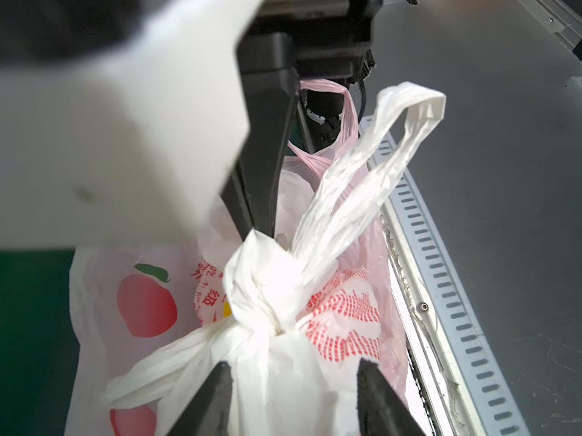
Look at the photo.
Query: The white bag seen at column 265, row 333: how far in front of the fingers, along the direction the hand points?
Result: 32 millimetres along the approach axis.
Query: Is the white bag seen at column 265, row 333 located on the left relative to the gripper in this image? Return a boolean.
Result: true
